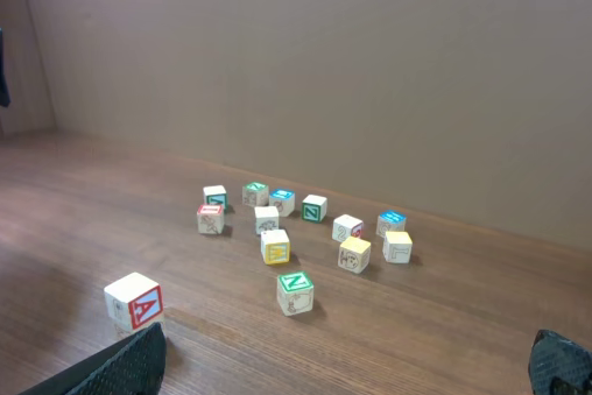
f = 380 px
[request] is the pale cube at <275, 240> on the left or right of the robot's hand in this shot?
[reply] left
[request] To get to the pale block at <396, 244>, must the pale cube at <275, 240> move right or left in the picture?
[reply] right
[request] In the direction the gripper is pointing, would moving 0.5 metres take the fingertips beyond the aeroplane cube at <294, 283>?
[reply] yes
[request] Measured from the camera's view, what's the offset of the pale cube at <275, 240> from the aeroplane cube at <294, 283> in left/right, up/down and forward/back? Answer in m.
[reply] left by 0.033 metres; up by 0.037 metres; forward by 0.074 metres
